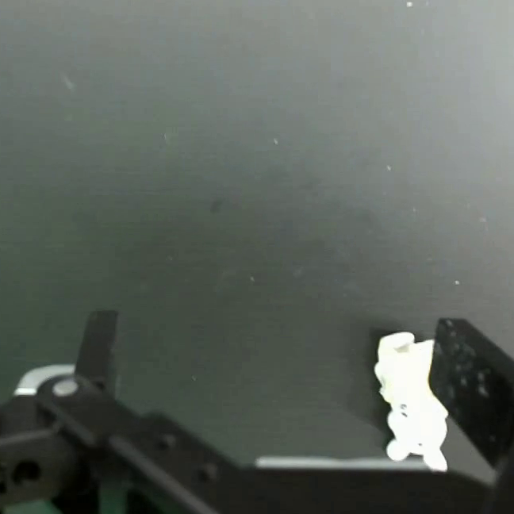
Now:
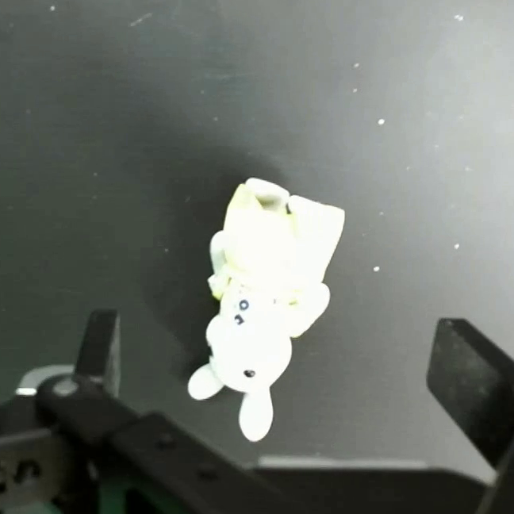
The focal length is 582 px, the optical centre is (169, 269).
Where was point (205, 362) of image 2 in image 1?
[393, 438]
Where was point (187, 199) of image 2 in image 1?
[352, 350]
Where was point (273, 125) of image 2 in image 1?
[390, 301]
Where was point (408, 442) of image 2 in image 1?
out of view
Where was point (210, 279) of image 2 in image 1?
[380, 390]
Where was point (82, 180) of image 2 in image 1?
[289, 354]
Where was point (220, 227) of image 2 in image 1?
[376, 360]
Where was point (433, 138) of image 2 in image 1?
[493, 282]
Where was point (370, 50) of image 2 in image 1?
[433, 249]
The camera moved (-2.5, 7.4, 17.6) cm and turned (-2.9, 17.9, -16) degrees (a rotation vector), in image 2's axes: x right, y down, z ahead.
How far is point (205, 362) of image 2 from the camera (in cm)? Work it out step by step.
Match in image 1: (393, 438)
Lens distortion: small
Without the rotation = (393, 438) rotated by (2.9, -17.9, 16) degrees = (155, 425)
Parallax in y = 425 - 362 = 63 px
Pixels from centre = 425 - 269 = 156 px
Depth = (focal length × move down - pixels from centre × move ahead) / parallax = (582 × 7.4 - 156 × 17.6) / 63 = (4306.8 - 2745.6) / 63 = 1561.2 / 63 = 24.8 cm
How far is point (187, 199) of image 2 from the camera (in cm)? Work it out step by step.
Match in image 1: (352, 350)
Lens distortion: small
Without the rotation = (352, 350) rotated by (2.9, -17.9, 16) degrees = (142, 338)
Parallax in y = 338 - 199 = 139 px
Pixels from centre = 338 - 269 = 69 px
Depth = (focal length × move down - pixels from centre × move ahead) / parallax = (582 × 7.4 - 69 × 17.6) / 139 = (4306.8 - 1214.4) / 139 = 3092.4 / 139 = 22.2 cm
